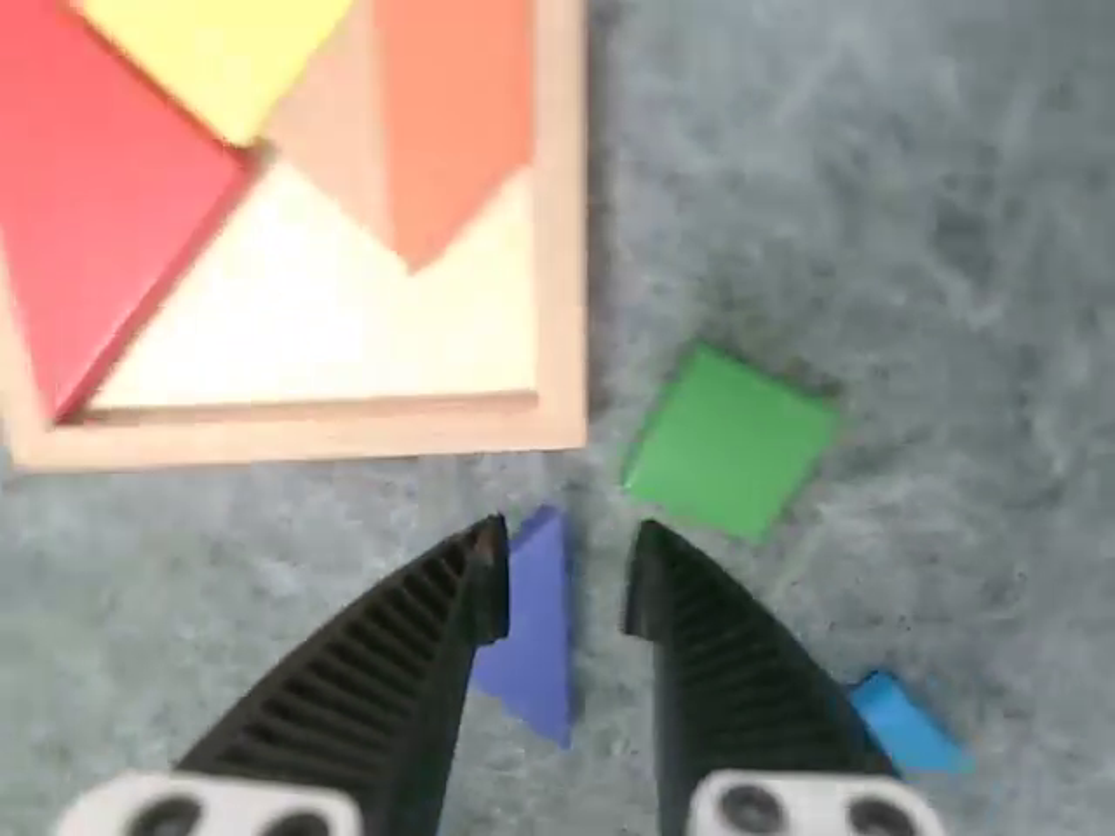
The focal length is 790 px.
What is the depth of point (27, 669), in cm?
19.8
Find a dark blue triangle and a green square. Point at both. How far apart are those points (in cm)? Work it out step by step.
Dark blue triangle: pixel (532, 608), depth ≈ 18.1 cm
Green square: pixel (727, 438), depth ≈ 16.5 cm
Gap in the image plane ≈ 5.7 cm
Depth gap = 18.1 - 16.5 = 1.6 cm
Total distance = √(gap in the image plane² + depth gap²) = √(5.7² + 1.6²) = 5.9 cm
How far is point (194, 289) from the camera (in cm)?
16.4
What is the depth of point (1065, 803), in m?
0.206
